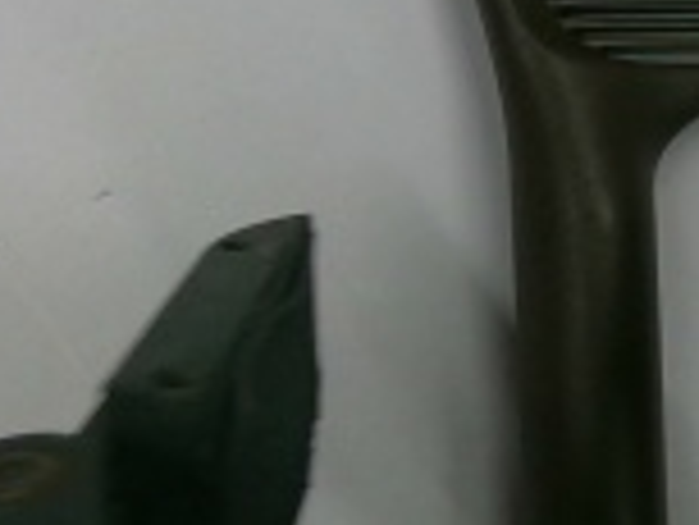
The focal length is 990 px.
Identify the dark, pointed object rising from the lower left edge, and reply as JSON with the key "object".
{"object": "gripper finger"}
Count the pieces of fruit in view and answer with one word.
Zero
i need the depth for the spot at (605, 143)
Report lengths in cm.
roughly 12.1 cm
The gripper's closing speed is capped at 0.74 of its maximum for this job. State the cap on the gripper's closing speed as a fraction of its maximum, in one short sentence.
The closing speed is capped at 0.74 of its maximum.
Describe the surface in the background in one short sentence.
The background is a plain, pale grey or whitish surface.
